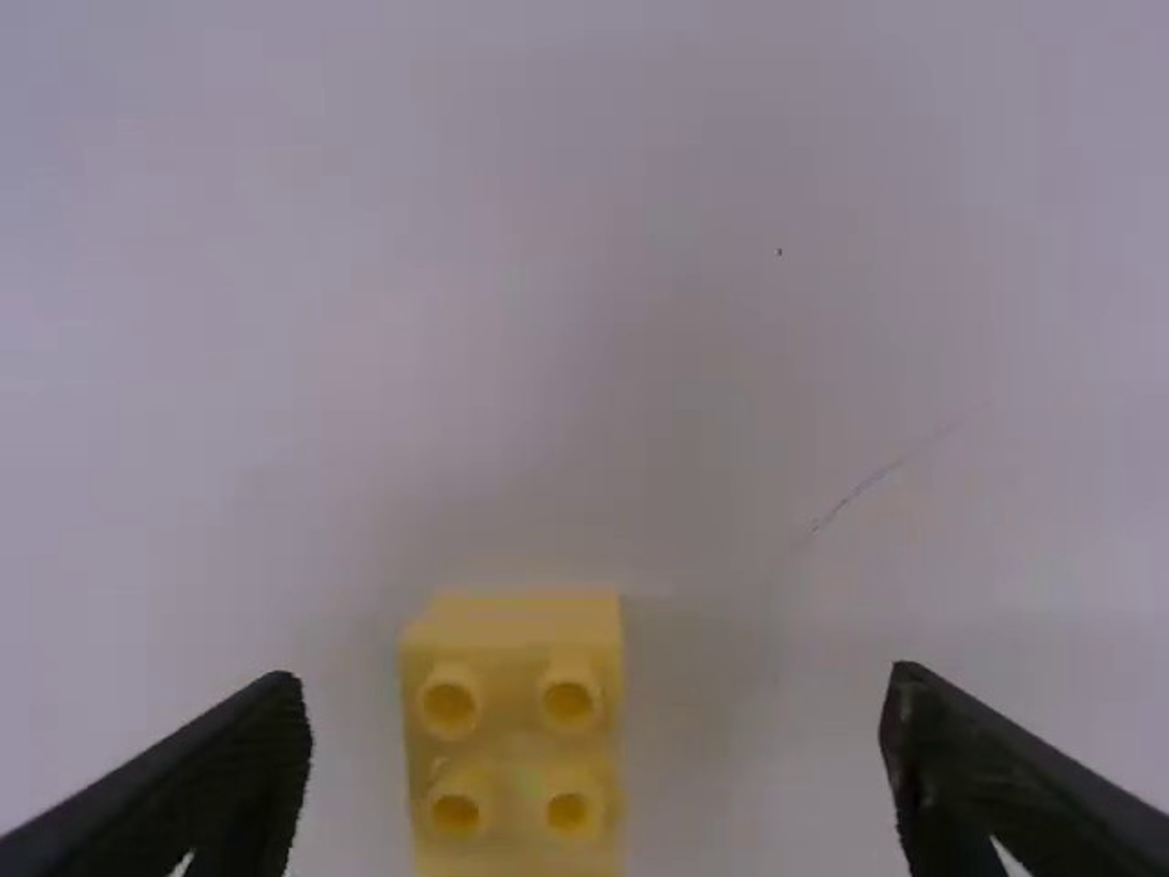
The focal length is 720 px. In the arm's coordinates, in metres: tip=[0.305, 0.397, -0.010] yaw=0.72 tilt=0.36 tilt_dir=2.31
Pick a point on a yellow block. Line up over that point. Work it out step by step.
Yellow block: pixel (516, 722)
Where the gripper would land: (592, 709)
Error right in the image ≈ -0.010 m
Error up in the image ≈ 0.001 m
Image right, in the arm's axes = (cos(yaw), sin(yaw)) = (cos(0.72), sin(0.72)) = (0.752, 0.659)
Image up, in the arm's axes = (-sin(yaw), cos(yaw)) = (-0.659, 0.752)
Move = error right · image right + error up · image up = -0.010 · (0.752, 0.659) + 0.001 · (-0.659, 0.752) = (-0.008, -0.006) m
New position = tip + move = (0.305, 0.397) + (-0.008, -0.006) = (0.297, 0.391) m
Distance to move = √((-0.008)² + (-0.006)²) = 0.010 m
Lined up already (within 0.02 m)? 0.010 < 0.02, so yes
